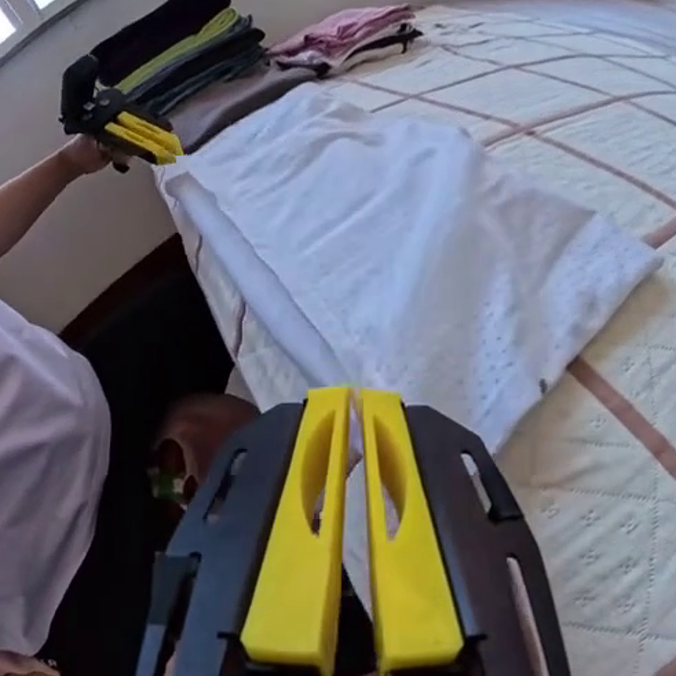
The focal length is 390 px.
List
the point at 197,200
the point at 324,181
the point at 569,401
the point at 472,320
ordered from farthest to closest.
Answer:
the point at 197,200, the point at 324,181, the point at 472,320, the point at 569,401

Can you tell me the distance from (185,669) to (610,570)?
0.164 meters

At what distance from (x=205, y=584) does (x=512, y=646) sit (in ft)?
0.188

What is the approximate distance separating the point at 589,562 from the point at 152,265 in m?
1.623

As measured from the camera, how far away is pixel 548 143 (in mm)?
318

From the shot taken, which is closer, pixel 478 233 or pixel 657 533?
pixel 657 533

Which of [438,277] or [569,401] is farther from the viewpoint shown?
[438,277]

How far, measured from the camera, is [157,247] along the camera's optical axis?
1430 millimetres

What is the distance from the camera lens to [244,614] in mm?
55

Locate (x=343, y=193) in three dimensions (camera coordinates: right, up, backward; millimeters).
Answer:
(3, 125, -330)

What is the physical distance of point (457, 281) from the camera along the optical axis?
214mm

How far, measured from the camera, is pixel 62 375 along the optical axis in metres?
0.387

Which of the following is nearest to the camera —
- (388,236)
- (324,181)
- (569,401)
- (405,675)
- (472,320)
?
(405,675)

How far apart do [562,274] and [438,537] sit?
0.185 metres

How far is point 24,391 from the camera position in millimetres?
314

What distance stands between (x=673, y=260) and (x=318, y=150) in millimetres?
339

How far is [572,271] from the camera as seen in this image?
0.644 ft

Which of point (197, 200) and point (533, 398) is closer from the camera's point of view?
point (533, 398)

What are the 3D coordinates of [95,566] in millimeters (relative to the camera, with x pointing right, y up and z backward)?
(-249, -207, -294)

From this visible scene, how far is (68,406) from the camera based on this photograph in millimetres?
364

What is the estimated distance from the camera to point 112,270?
139.9 cm

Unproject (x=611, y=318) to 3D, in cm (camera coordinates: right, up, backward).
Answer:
(15.2, 2.0, -18.7)

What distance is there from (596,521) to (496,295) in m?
0.126
